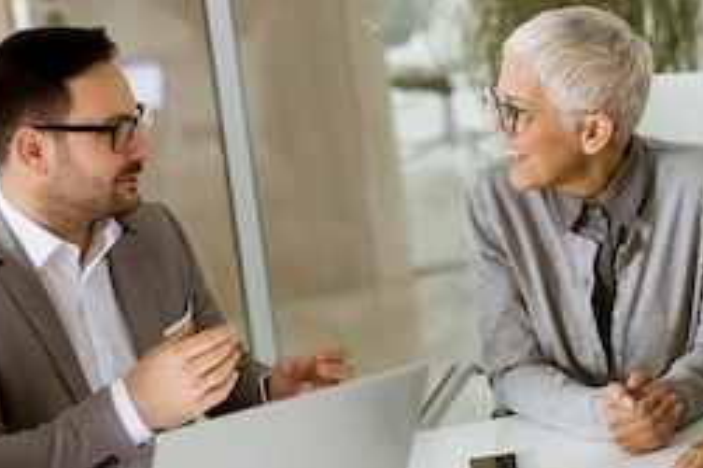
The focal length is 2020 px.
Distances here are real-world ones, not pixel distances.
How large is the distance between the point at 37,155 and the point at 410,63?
2047 millimetres

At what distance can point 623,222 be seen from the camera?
10.1 feet

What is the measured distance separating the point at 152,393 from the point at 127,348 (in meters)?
0.50

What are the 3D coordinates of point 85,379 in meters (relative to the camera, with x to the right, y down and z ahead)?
(-0.38, 0.21, 2.90)

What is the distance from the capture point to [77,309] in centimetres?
302

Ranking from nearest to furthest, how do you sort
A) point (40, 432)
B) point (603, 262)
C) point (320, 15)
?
point (40, 432), point (603, 262), point (320, 15)

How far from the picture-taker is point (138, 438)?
102 inches

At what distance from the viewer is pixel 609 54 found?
302 centimetres

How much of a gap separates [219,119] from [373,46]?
413mm

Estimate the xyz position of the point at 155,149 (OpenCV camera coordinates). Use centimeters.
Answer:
(-46, -20, 476)

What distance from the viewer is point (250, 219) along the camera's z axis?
485cm

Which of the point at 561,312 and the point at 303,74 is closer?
the point at 561,312

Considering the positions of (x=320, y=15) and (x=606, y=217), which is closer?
(x=606, y=217)

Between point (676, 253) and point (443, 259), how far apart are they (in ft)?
6.54

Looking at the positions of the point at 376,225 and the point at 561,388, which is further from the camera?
the point at 376,225

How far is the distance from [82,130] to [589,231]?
781 millimetres

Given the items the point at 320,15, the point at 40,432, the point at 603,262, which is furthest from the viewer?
the point at 320,15

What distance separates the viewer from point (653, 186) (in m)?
3.09

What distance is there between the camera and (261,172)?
4.84 m

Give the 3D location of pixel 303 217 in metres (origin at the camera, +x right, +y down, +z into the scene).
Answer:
(-0.12, -0.04, 4.89)

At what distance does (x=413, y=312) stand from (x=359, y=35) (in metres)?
0.71

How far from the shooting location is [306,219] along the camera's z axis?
4.89 meters

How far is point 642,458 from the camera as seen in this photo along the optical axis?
8.57 feet
